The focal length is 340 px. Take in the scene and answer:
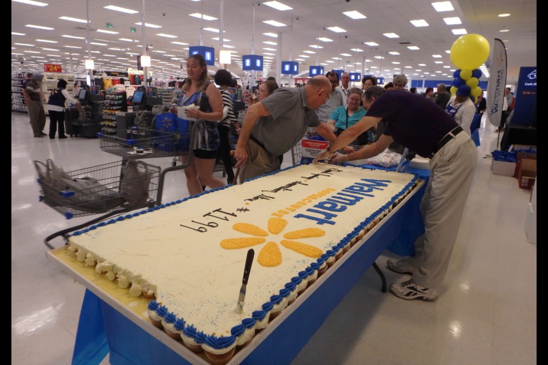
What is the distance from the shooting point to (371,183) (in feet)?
8.68

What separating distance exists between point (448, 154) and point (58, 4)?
14933 mm

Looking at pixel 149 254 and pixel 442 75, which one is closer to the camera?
pixel 149 254

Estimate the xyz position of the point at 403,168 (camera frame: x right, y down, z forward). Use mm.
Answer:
(1262, -136, 3291)

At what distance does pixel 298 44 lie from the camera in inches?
794

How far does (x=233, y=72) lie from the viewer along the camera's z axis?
132ft

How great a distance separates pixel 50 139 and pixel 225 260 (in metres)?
10.4

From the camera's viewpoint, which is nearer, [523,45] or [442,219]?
[442,219]

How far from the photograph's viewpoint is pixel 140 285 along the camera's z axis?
1.14 meters

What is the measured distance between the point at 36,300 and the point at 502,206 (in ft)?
18.9

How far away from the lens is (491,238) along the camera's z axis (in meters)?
3.94

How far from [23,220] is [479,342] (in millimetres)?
4587

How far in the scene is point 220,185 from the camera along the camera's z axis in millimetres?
3594

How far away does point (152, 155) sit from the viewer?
2.86 meters

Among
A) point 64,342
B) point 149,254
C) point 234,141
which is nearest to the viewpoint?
point 149,254

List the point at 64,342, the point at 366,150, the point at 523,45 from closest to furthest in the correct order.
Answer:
the point at 64,342
the point at 366,150
the point at 523,45

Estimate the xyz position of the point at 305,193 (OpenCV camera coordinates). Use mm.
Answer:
(212, 75, 2270)

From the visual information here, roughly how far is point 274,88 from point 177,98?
4.74 m

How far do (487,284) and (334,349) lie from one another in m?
1.70

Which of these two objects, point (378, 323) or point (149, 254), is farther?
point (378, 323)

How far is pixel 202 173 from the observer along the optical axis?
3.41 meters

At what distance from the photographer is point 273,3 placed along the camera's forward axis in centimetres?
1148

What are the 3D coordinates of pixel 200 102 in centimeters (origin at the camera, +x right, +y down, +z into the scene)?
(-70, -76, 323)
